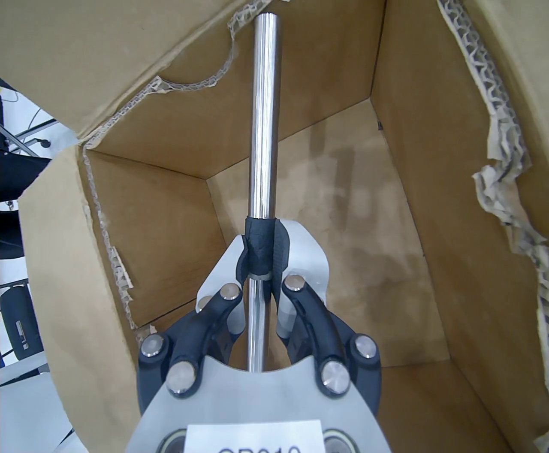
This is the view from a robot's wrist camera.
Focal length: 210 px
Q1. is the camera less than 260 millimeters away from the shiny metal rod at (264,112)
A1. yes

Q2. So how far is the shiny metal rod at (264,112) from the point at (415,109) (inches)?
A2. About 4.1 inches.

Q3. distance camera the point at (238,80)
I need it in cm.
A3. It's about 14.0 centimeters away.

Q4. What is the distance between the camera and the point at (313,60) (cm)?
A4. 14.4 centimeters from the camera.

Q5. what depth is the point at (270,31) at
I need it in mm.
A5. 99 millimeters from the camera.

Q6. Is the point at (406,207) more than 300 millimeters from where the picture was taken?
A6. no

